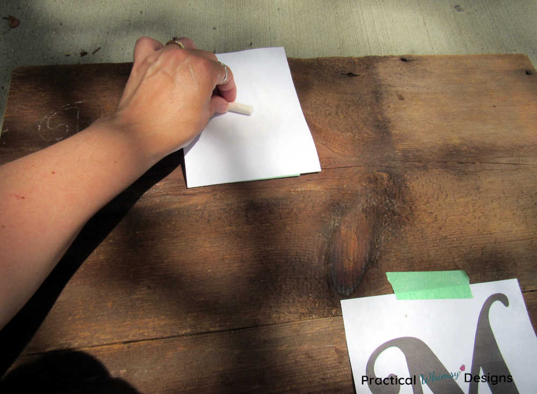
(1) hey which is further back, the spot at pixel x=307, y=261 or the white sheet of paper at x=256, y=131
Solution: The white sheet of paper at x=256, y=131
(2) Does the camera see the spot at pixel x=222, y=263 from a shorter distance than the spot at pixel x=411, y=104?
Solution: Yep
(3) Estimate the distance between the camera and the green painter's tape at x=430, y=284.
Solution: Roughly 359mm
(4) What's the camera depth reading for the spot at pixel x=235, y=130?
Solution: Roughly 413mm
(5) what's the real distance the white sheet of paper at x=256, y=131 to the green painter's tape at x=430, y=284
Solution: Roughly 231mm
